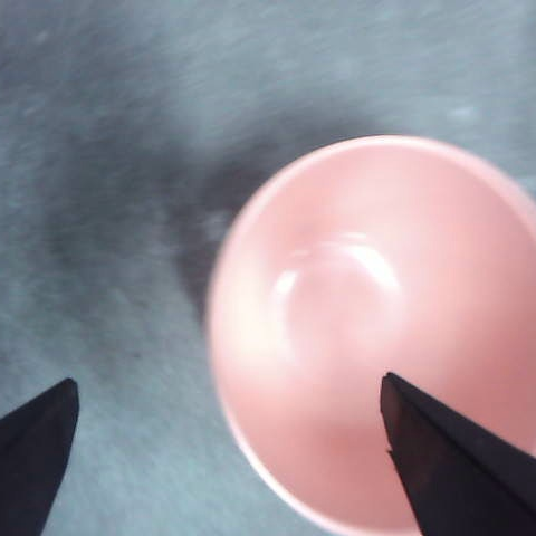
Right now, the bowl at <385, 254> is 11 cm from the gripper tips.
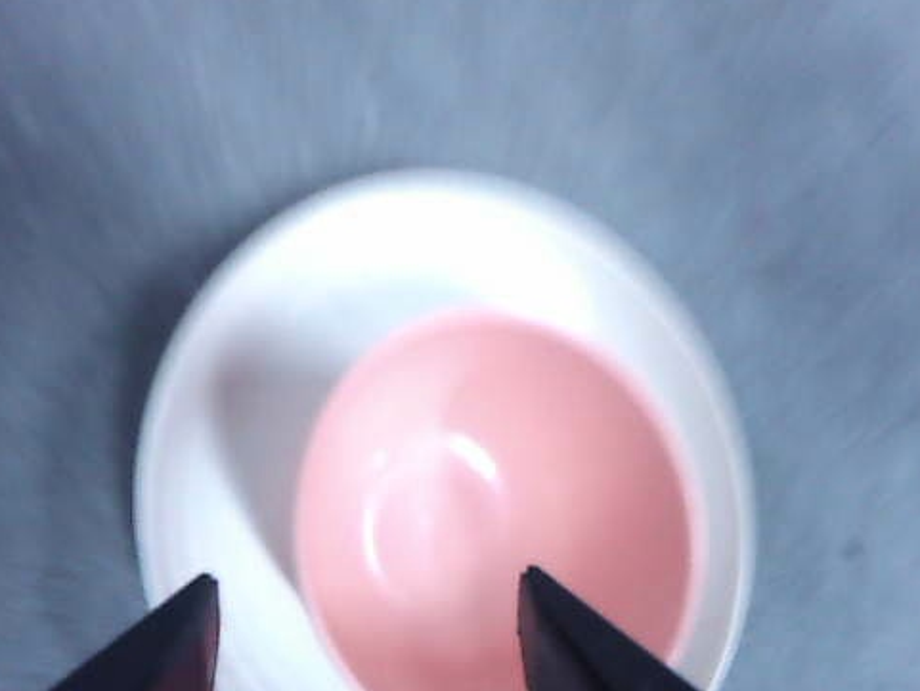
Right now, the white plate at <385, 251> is 18 cm from the gripper tips.
